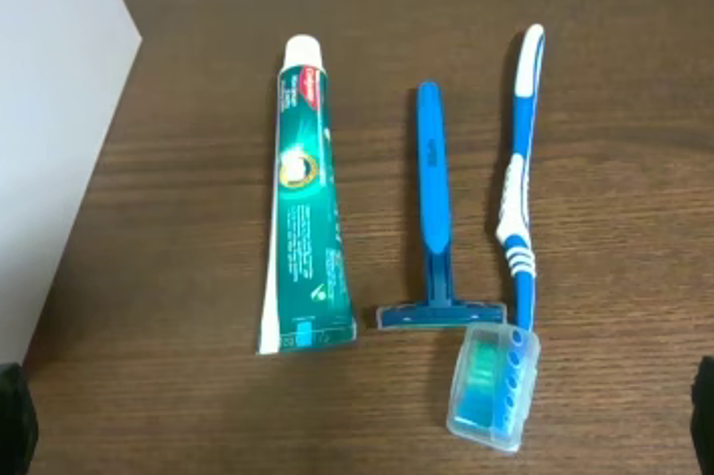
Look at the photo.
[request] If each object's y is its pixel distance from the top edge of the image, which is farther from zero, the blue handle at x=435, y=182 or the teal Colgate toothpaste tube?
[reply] The teal Colgate toothpaste tube
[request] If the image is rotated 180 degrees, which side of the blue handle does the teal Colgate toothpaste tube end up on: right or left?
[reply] Right
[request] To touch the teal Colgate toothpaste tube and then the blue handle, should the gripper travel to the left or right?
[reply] Right
